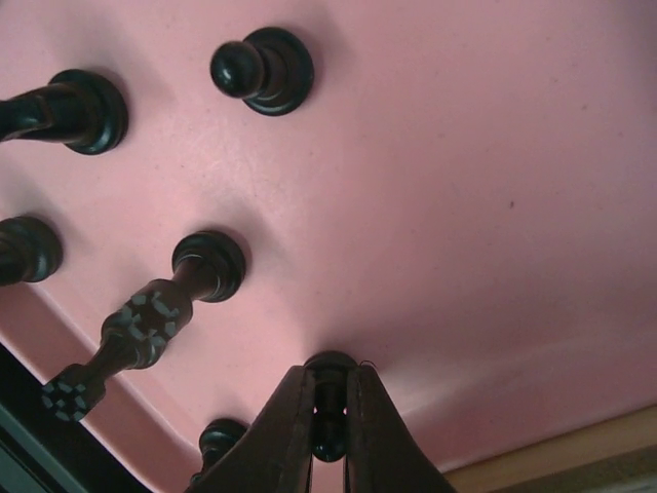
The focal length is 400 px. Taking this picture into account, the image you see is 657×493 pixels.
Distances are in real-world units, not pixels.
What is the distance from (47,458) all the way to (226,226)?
5.09 inches

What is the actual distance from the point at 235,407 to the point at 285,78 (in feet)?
0.292

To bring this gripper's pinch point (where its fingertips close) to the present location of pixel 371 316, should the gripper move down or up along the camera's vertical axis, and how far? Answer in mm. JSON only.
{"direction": "up", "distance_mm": 17}

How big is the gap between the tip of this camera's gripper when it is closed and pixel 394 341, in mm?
18

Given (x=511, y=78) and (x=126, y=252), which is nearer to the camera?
(x=511, y=78)

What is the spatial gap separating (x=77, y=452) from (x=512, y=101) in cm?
18.5

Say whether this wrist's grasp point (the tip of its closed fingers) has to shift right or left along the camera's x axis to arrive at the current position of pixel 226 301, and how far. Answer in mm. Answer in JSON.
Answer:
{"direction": "left", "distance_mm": 27}

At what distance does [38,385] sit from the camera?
5.89 inches

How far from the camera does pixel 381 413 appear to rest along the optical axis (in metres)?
0.068

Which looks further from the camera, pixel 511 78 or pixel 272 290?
pixel 272 290

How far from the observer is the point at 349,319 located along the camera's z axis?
9.6 cm

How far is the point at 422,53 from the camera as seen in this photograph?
7.3 cm

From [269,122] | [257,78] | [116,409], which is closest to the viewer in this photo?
[257,78]

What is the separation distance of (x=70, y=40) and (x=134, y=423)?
0.334 feet

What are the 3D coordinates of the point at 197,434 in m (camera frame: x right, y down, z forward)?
(-0.040, 0.057, 0.121)

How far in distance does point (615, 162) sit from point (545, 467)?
60mm

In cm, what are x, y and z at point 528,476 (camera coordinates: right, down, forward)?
(4.0, 4.6, 7.9)

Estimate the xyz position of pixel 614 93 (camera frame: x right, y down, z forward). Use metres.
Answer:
(0.049, -0.026, 0.069)

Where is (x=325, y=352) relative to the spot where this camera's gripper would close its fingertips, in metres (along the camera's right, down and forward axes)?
(-0.002, -0.007, 0.005)

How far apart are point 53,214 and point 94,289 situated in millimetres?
22

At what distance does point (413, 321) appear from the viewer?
0.304ft

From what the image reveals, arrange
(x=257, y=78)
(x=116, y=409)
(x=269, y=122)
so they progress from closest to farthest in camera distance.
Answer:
(x=257, y=78), (x=269, y=122), (x=116, y=409)

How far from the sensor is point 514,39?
69 millimetres

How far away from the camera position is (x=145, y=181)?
0.307 feet

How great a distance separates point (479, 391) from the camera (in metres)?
0.095

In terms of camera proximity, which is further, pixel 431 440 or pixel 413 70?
pixel 431 440

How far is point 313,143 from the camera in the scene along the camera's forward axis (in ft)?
0.271
